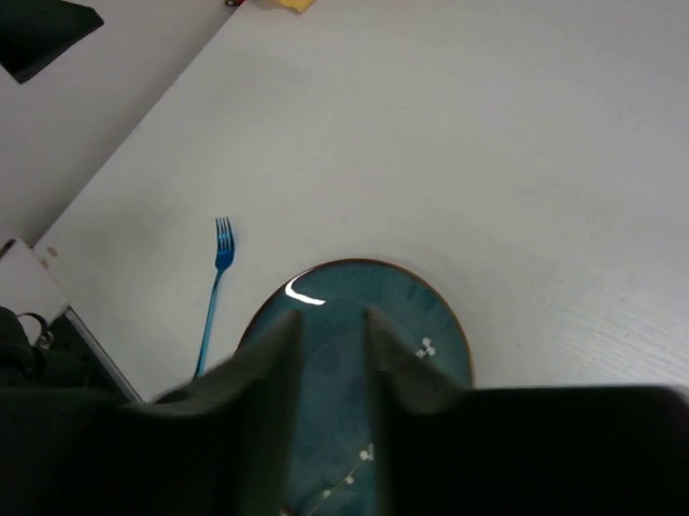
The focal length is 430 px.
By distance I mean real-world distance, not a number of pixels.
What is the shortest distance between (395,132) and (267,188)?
15.8 centimetres

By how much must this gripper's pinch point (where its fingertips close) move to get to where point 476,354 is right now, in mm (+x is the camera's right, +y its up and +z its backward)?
(109, -56, -192)

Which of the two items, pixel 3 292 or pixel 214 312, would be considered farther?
pixel 3 292

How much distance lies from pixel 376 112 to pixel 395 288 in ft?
0.733

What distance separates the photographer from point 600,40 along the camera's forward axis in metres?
0.412

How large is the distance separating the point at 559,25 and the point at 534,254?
10.32 inches

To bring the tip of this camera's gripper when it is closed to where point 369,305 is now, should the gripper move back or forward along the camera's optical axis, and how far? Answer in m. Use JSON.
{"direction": "forward", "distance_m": 0.227}

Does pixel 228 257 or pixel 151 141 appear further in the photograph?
pixel 151 141

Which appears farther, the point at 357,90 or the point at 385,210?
the point at 357,90

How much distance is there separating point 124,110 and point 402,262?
1.733 feet

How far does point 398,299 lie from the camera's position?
364 millimetres

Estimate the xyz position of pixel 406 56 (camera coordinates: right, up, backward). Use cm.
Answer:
(7.0, 24.1, -49.7)

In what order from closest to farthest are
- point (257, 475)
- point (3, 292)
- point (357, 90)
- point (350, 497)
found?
1. point (257, 475)
2. point (350, 497)
3. point (357, 90)
4. point (3, 292)

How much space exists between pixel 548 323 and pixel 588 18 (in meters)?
0.324

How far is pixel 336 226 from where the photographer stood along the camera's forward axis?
438 mm

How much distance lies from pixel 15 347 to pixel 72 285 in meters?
0.184

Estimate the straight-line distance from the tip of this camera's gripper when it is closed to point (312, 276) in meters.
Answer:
0.248

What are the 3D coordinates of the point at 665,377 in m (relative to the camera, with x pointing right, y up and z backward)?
(0.220, -0.081, -0.289)

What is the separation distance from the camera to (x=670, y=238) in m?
0.321

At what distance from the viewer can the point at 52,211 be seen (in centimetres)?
64.9

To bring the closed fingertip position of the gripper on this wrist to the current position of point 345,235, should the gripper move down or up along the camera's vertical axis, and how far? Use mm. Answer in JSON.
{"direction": "up", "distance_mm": 45}

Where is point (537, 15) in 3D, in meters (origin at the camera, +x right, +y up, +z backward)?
(0.206, 0.264, -0.452)

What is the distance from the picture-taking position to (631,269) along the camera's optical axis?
12.71 inches

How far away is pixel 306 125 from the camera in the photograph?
1.678 feet

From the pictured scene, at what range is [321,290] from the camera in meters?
0.392

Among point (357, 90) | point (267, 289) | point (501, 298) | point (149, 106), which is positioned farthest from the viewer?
point (149, 106)

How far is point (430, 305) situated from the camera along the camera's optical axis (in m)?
0.348
